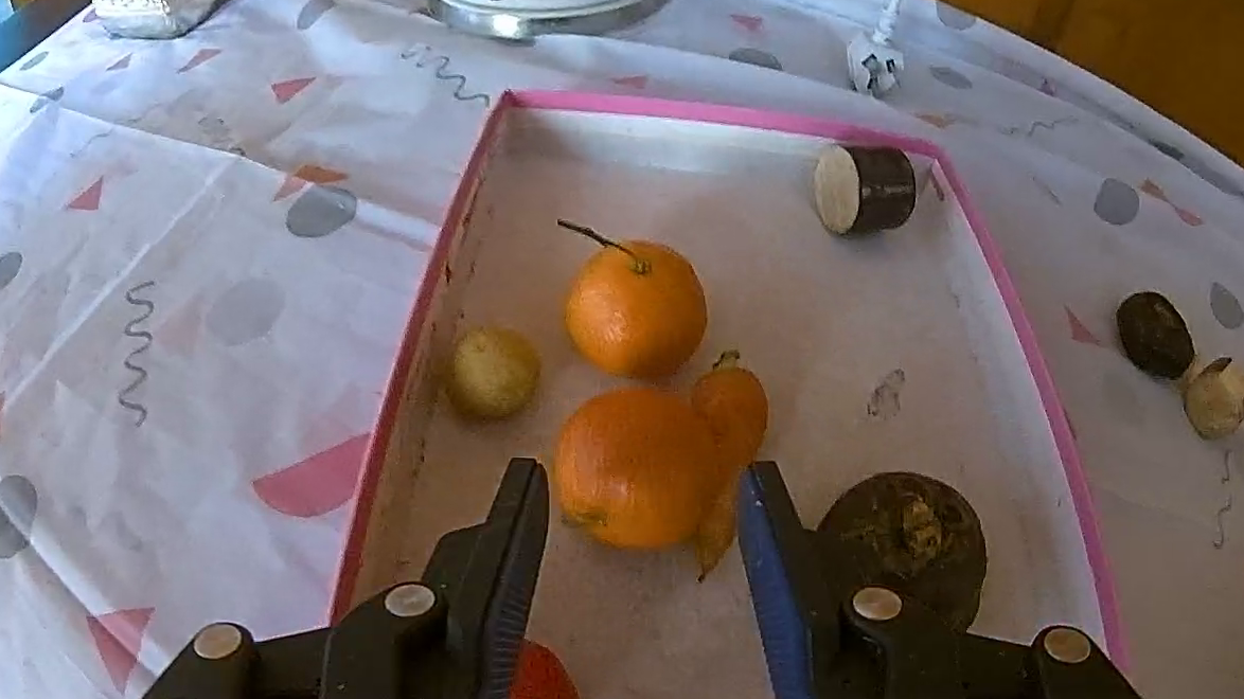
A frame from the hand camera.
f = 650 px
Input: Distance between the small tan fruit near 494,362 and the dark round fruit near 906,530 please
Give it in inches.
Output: 4.4 inches.
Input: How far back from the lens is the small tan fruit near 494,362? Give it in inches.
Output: 6.5 inches.
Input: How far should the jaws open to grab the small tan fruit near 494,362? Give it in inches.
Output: 0.9 inches.
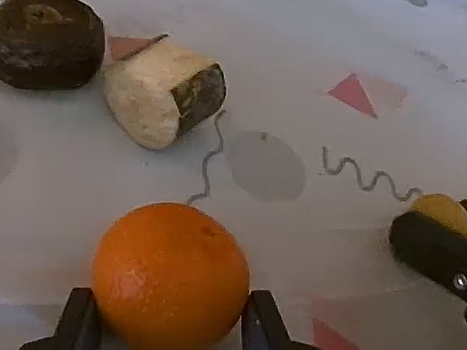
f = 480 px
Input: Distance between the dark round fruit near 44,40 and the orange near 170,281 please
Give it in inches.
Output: 3.6 inches.
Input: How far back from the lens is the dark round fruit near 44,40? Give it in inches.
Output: 5.9 inches.
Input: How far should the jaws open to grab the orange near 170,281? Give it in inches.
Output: 1.5 inches.
